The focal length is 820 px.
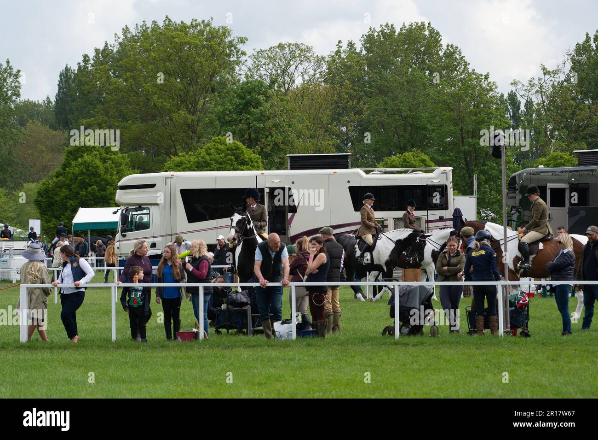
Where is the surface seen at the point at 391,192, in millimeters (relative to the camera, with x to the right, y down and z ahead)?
(3289, -963, 29219)

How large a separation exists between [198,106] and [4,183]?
2216cm

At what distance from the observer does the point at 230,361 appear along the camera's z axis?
1152 centimetres

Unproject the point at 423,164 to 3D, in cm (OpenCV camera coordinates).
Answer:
(793, -355, 5250)

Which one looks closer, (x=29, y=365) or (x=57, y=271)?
(x=29, y=365)

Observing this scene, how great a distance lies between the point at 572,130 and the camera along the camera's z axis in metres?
64.6

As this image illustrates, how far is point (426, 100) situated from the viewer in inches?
2539

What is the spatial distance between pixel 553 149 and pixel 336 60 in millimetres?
20655

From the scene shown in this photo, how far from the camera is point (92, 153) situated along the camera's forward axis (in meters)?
54.2

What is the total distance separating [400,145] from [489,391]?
56.9 meters

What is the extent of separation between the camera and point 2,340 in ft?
45.8

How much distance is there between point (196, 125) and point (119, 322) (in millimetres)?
44887

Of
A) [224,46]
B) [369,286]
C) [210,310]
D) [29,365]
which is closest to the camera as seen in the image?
[29,365]

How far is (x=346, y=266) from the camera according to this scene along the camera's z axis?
21.3m

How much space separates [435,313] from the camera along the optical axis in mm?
13547

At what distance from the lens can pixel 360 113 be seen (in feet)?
233

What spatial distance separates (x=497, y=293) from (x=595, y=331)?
7.19 feet

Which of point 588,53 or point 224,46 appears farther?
point 588,53

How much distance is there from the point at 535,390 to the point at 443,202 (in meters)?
20.0

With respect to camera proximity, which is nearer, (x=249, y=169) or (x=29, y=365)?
(x=29, y=365)

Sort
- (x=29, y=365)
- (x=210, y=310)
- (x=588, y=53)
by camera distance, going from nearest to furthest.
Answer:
(x=29, y=365) < (x=210, y=310) < (x=588, y=53)

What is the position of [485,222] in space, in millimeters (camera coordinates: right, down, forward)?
(4584, 57, 20234)
